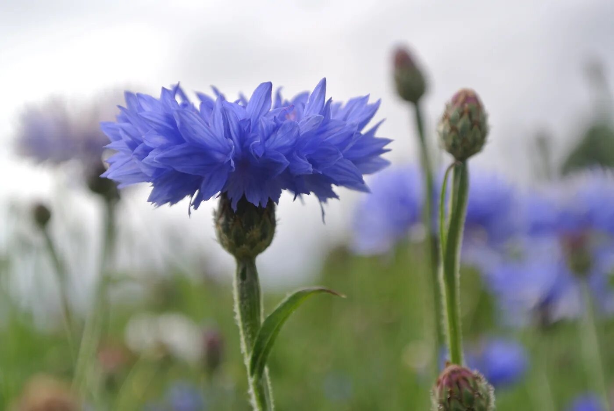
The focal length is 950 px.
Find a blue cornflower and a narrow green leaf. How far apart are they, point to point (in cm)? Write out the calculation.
Blue cornflower: at (242, 145), depth ≈ 16.2 cm
Narrow green leaf: at (276, 326), depth ≈ 15.3 cm
Gap in the image plane ≈ 3.0 cm
Depth gap = 16.2 - 15.3 = 0.9 cm
Total distance = √(gap in the image plane² + depth gap²) = √(3.0² + 0.9²) = 3.1 cm
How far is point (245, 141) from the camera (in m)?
0.161
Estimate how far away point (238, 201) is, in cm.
17.0
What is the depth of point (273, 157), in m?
0.159
